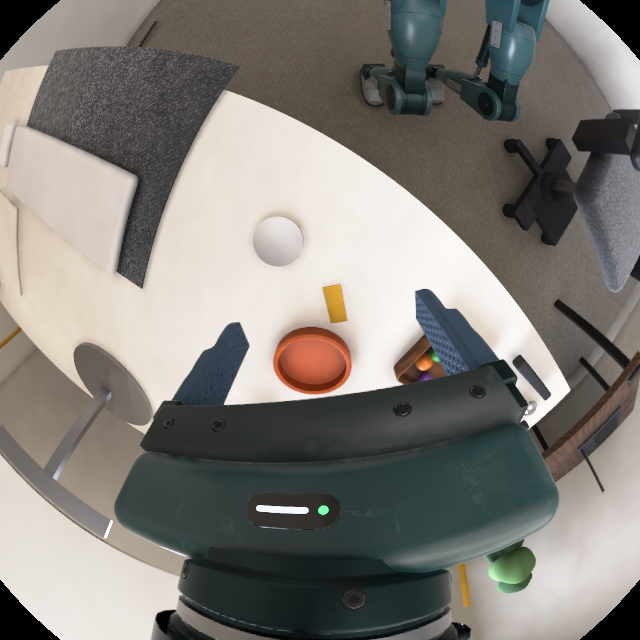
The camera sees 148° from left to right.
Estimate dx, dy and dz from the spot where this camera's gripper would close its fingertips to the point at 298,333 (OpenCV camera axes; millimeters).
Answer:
(-36, 20, 214)

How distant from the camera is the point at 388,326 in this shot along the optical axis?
14.64 inches

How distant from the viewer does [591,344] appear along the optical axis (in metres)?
1.229

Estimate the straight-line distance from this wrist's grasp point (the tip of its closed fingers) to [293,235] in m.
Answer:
0.192

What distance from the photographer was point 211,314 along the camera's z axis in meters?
0.375

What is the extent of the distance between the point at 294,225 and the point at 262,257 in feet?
0.203

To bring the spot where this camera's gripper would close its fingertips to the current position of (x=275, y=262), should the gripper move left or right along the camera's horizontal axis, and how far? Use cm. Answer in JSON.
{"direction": "left", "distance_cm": 6.4}

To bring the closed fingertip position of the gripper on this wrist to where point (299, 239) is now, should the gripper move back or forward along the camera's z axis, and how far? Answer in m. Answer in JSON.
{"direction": "forward", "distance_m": 0.156}

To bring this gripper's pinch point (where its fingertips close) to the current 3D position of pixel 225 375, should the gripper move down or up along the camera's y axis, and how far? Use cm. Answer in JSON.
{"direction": "down", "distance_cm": 3.0}

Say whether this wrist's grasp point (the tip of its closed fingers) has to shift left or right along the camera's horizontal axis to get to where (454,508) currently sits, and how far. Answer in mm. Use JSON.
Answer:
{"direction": "right", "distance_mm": 20}

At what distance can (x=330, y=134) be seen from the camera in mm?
801

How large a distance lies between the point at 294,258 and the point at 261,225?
0.205 ft

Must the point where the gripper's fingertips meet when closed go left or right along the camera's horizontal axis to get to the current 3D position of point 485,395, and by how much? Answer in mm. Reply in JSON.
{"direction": "right", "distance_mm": 37}

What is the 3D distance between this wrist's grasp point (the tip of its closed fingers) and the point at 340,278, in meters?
0.195

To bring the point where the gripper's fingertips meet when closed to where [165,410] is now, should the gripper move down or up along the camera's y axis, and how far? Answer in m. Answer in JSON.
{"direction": "down", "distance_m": 0.032}

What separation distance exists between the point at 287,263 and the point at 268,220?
6.3 cm

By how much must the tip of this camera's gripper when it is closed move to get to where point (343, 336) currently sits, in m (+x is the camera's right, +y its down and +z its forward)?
(0.032, 0.026, 0.231)

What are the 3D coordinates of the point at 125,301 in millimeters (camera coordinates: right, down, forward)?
(-369, -35, 369)

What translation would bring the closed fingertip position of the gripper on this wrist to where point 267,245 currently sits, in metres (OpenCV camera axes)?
(-0.074, -0.098, 0.161)

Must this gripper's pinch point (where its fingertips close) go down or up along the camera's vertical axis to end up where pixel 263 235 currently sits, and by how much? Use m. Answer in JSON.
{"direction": "up", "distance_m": 0.110}
